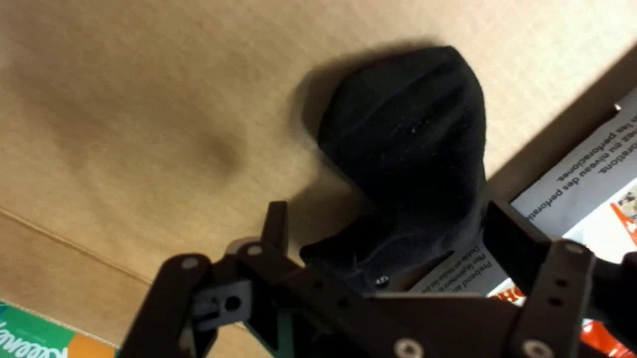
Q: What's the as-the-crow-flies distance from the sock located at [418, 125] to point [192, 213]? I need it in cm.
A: Around 12.5 centimeters.
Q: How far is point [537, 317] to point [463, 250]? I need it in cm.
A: Around 12.7 centimeters.
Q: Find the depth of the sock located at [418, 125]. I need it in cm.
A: Around 16.7 centimeters.
